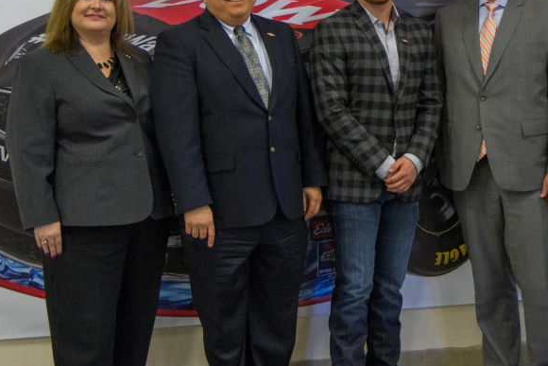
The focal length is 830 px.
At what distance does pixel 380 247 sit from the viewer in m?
2.83

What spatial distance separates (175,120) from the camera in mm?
2525

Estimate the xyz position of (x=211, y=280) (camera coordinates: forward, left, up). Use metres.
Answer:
(2.67, 0.19, -0.30)

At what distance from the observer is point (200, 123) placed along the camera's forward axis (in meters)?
2.61

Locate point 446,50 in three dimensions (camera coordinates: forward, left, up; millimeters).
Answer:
(2824, -595, 457)

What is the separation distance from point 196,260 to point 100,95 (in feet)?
1.94

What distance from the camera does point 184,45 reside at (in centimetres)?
258

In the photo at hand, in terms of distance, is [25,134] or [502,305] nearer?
[25,134]

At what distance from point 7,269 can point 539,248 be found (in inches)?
74.3

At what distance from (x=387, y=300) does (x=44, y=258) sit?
1114mm

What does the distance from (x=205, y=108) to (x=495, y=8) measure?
3.45ft

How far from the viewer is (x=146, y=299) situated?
8.92 feet

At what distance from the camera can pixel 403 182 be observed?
8.75 ft

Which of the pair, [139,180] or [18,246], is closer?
[139,180]

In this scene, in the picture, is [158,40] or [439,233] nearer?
[158,40]

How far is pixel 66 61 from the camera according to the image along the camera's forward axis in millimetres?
2515

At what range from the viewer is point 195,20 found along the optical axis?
2649 mm

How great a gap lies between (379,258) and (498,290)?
459mm

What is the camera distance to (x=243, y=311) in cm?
273

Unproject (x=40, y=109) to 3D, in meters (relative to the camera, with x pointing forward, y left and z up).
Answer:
(2.47, 0.66, 0.21)

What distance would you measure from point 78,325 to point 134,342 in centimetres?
23
